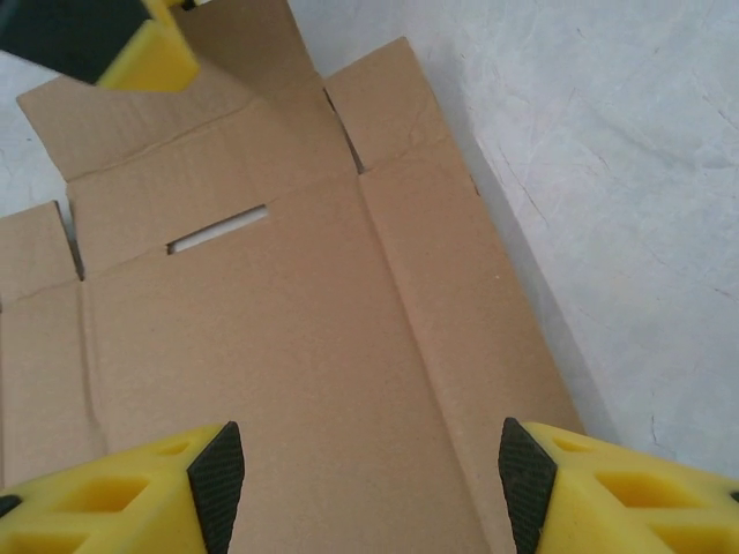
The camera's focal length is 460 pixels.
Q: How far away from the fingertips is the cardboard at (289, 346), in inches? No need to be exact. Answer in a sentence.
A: The distance separating the cardboard at (289, 346) from the fingertips is 5 in.
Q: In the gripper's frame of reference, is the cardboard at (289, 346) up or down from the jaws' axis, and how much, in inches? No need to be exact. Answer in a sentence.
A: The up/down offset of the cardboard at (289, 346) from the tool axis, in gripper coordinates, is 2 in down.
